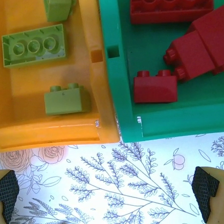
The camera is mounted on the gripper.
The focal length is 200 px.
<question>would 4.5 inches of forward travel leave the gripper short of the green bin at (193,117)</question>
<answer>nope</answer>
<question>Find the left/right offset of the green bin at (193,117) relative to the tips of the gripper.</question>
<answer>right 6.2 centimeters</answer>
